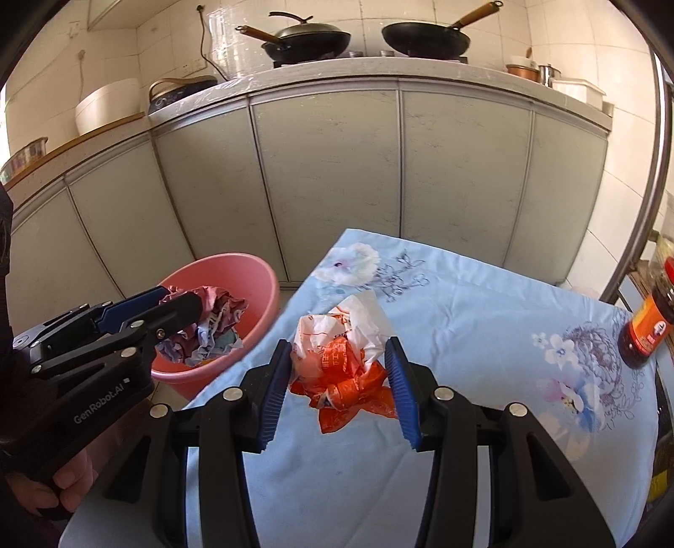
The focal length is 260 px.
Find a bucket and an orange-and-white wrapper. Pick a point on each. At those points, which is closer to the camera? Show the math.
Bucket: at (247, 276), depth ≈ 38.6 cm
Orange-and-white wrapper: at (338, 347), depth ≈ 11.1 cm
Depths: 11.1 < 38.6
Answer: orange-and-white wrapper
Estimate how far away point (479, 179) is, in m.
0.63
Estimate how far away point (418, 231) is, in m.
0.78
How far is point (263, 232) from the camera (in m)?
0.83
